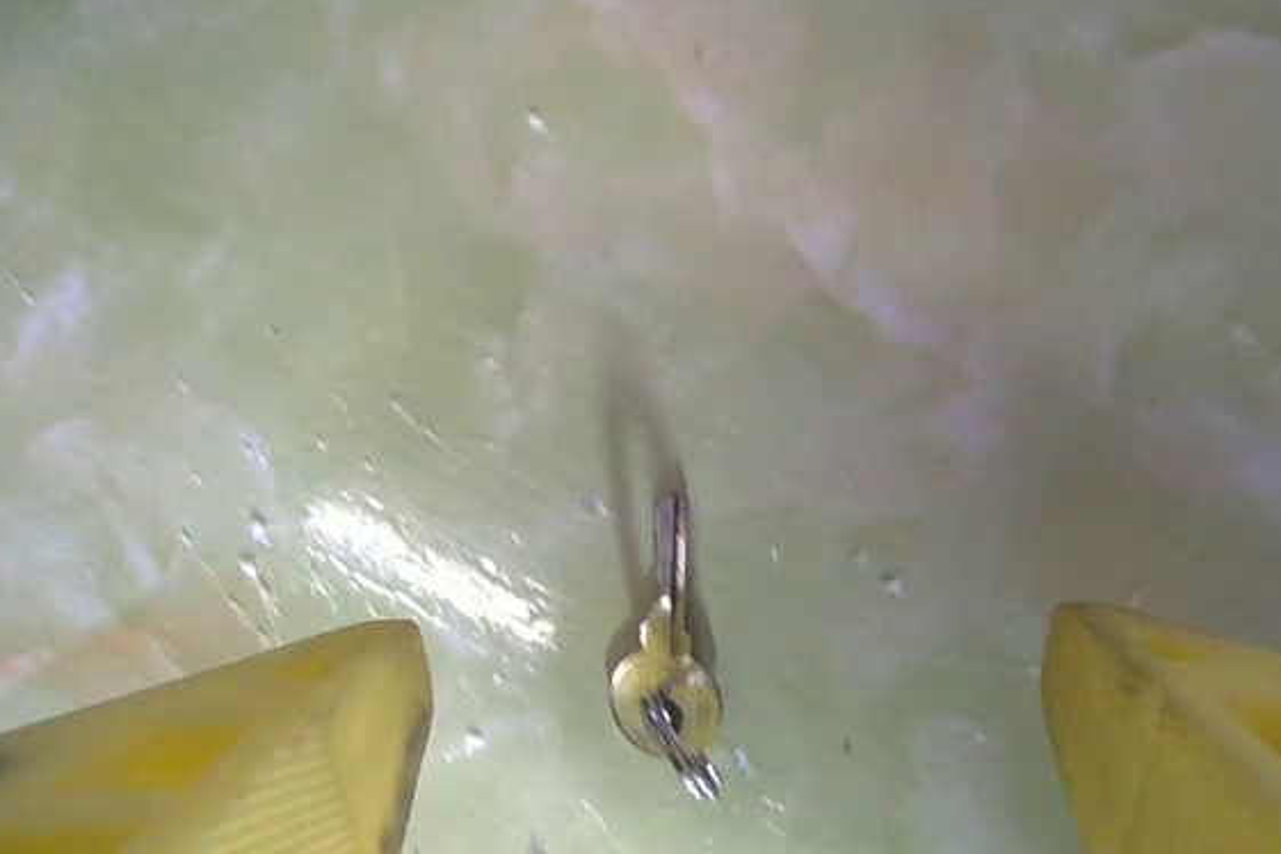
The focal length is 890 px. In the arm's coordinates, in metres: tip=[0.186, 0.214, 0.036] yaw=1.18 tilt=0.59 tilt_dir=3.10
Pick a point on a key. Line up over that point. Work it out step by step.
Key: pixel (665, 661)
Going straight down, the gripper lands at: (779, 602)
Error right in the image ~ -0.016 m
Error up in the image ~ -0.008 m
Image right, in the arm's axes = (cos(yaw), sin(yaw)) = (cos(1.18), sin(1.18)) = (0.381, 0.925)
Image up, in the arm's axes = (-sin(yaw), cos(yaw)) = (-0.925, 0.381)
Move = error right * image right + error up * image up = -0.016 * (0.381, 0.925) + (-0.008) * (-0.925, 0.381) = (0.001, -0.018) m
New position = tip + move = (0.186, 0.214) + (0.001, -0.018) = (0.187, 0.196) m
Length of the move = sqrt(0.001**2 + (-0.018)**2) = 0.018 m
Lined up before moving (within 0.02 m)? 0.018 < 0.02, so yes
